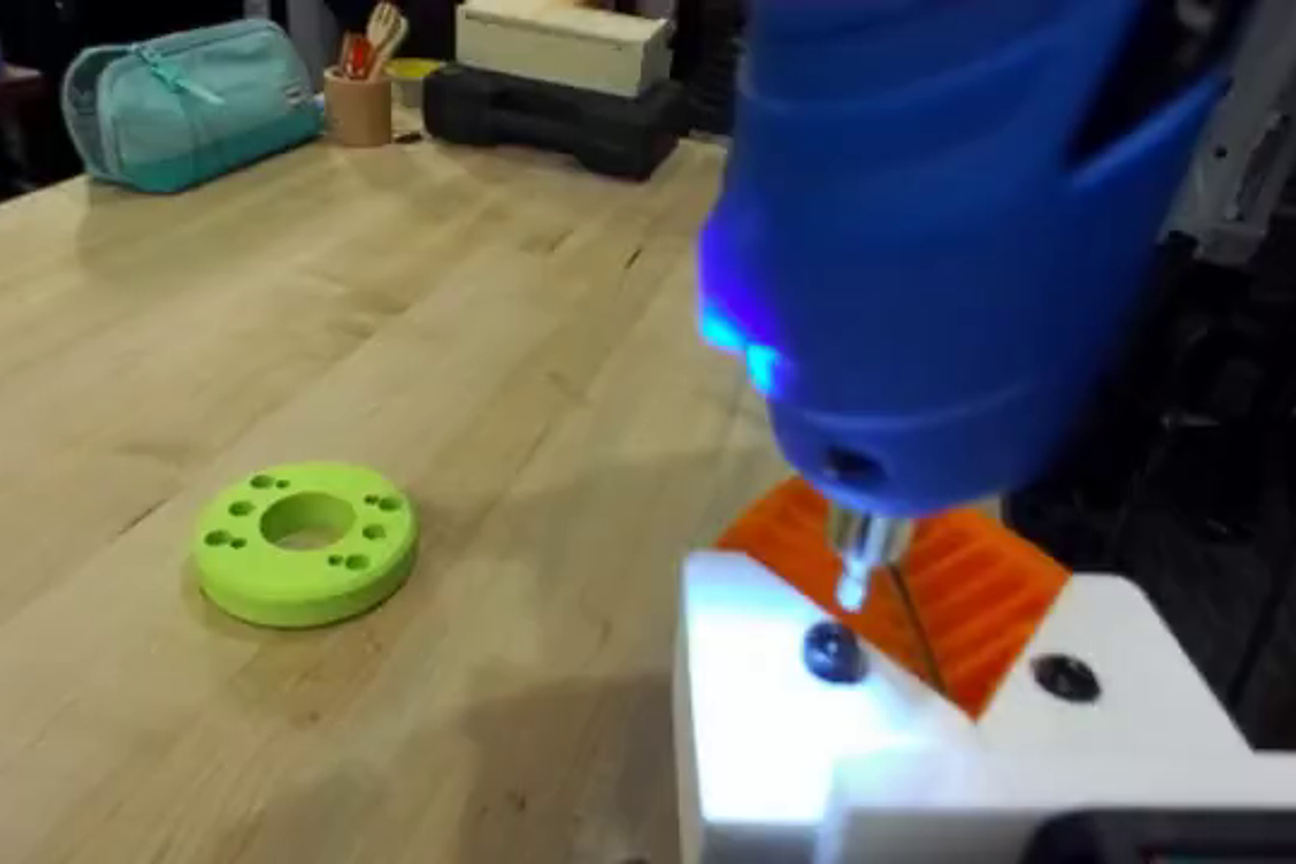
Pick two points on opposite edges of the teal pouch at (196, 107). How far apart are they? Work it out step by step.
True size ≈ 21.5 cm
Endpoints: (71, 130), (312, 86)
Size in pixels = √((312 - 71)² + (130 - 86)²) = 245 px
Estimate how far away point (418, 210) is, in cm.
71.9
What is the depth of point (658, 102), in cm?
86.7
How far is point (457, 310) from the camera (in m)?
0.59
